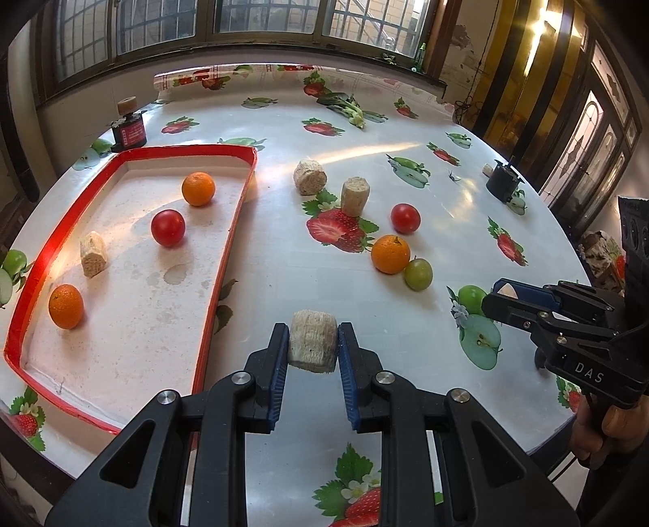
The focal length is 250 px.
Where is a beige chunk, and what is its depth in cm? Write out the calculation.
Pixel: (314, 330)
Endpoints: (311, 371), (316, 312)
Size in the image = sqrt((316 - 311)^2 + (371 - 312)^2) = 59 px
Actual size ≈ 2.8 cm
Distance from the camera = focal length * actual size / size in the image = 250 * 2.8 / 59 = 11.9 cm
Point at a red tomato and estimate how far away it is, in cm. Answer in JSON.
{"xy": [167, 223], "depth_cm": 18.2}
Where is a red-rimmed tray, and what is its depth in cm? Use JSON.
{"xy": [142, 337], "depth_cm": 14.6}
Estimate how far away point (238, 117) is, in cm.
40.0
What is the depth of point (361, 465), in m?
0.118
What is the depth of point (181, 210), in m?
0.226
